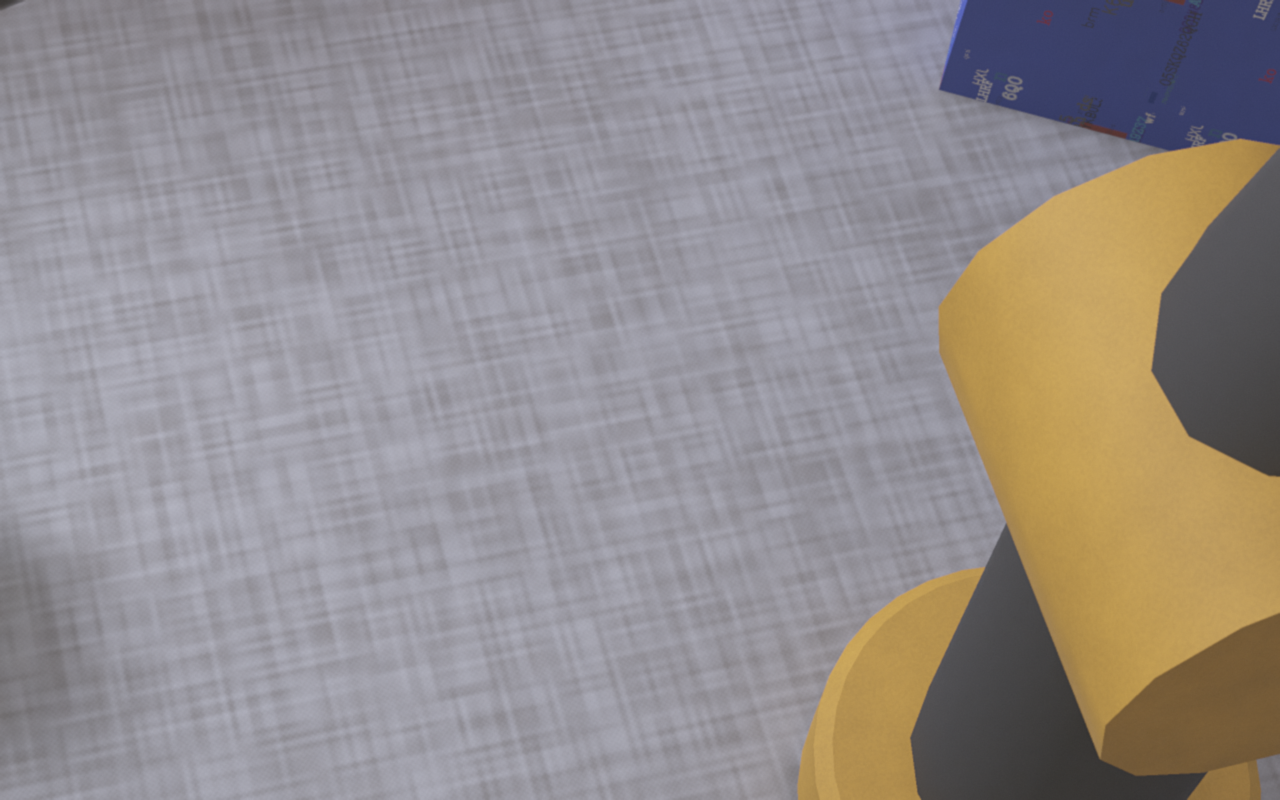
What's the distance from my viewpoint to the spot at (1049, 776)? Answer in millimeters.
554
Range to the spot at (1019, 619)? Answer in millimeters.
524
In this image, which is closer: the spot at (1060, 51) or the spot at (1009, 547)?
spot at (1009, 547)
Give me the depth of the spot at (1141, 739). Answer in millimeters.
474
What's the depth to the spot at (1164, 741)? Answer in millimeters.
479
